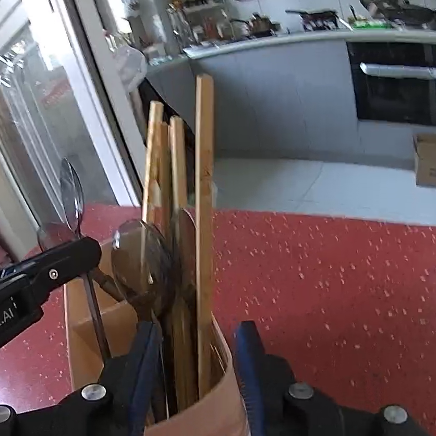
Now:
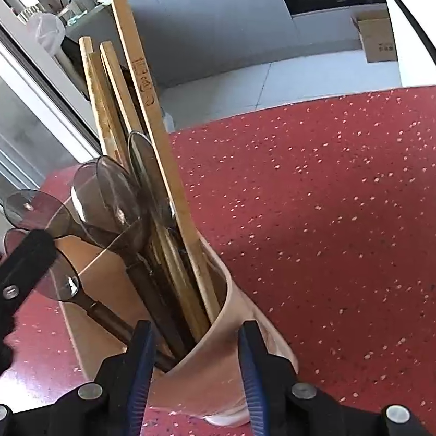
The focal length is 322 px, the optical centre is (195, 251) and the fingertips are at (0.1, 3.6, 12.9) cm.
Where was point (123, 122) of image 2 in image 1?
[173, 197]
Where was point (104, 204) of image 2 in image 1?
[140, 260]
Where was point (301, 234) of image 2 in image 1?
[303, 348]
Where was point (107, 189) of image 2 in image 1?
[145, 249]
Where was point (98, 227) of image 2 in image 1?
[123, 281]
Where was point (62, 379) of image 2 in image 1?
[35, 402]
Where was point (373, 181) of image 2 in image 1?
[386, 314]
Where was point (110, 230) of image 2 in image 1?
[133, 288]
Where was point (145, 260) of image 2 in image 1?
[160, 325]
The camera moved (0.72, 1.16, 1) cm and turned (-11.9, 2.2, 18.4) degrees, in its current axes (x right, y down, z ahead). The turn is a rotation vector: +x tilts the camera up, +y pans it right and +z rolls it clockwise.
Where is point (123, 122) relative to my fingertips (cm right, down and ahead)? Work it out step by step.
Match in image 1: (173, 197)
Lens distortion: too large to triangulate
Depth ≈ 15.3 cm
Right of the camera ≈ -3.7 cm
Down from the camera ≈ -6.6 cm
From the fingertips = (right, down, depth) - fingertips = (-3.7, -6.6, 15.3) - (0.1, 3.6, 12.9) = (-3.8, -10.2, 2.4) cm
Would closing now pinch that exact spot? no
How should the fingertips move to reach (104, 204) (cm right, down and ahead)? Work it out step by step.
Match in image 1: (140, 260)
Lens distortion: too large to triangulate
Depth ≈ 15.5 cm
Right of the camera ≈ -4.6 cm
Down from the camera ≈ -2.4 cm
From the fingertips = (right, down, depth) - fingertips = (-4.6, -2.4, 15.5) - (0.1, 3.6, 12.9) = (-4.7, -6.0, 2.6) cm
Would closing now pinch that exact spot? no
